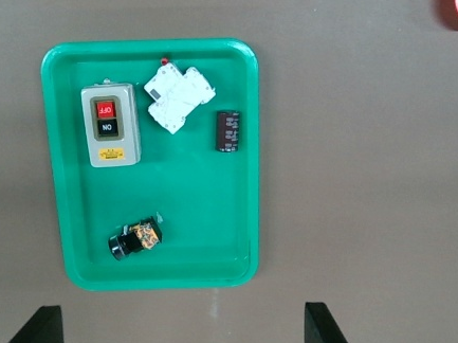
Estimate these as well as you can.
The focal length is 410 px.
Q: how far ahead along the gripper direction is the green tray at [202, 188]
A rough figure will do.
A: Roughly 40 centimeters ahead of the tips.
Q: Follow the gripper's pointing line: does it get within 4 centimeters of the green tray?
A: Yes.
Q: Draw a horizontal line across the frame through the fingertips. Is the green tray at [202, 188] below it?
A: No.
